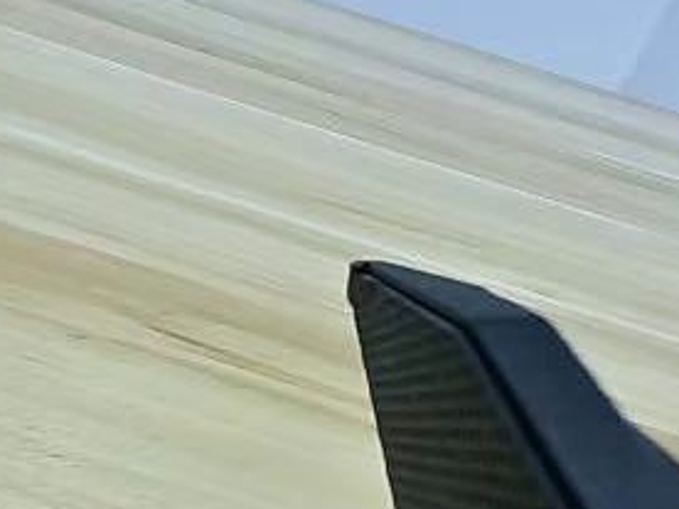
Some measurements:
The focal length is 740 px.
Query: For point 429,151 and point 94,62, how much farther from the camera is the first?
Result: about 9 centimeters
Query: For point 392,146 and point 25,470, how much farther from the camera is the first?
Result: about 31 centimeters
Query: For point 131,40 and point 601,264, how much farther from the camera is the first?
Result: about 7 centimeters
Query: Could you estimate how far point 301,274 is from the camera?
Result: about 27 centimeters
